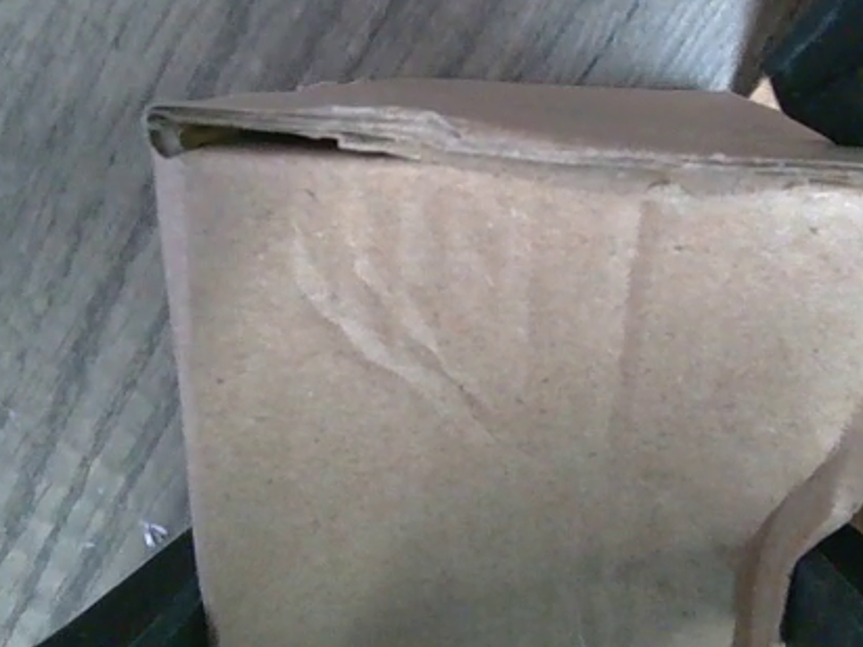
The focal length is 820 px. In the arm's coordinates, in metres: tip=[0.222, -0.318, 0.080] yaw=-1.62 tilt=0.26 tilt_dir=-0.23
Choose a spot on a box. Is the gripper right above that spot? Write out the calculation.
Box: pixel (543, 363)
Spot straight below the gripper: (518, 523)
Offset right in the image ≈ 0.001 m
Offset up in the image ≈ 0.028 m
Image right, in the arm's axes = (cos(yaw), sin(yaw)) = (cos(-1.62), sin(-1.62)) = (-0.049, -0.999)
Image up, in the arm's axes = (-sin(yaw), cos(yaw)) = (0.999, -0.049)
Move = offset right · image right + offset up · image up = 0.001 · (-0.049, -0.999) + 0.028 · (0.999, -0.049) = (0.028, -0.002) m
Goal = tip + move = (0.222, -0.318) + (0.028, -0.002) = (0.250, -0.320) m
Distance to move = √(0.028² + (-0.002)²) = 0.028 m
Lined up (within 0.02 m)? 0.028 ≥ 0.02, so no
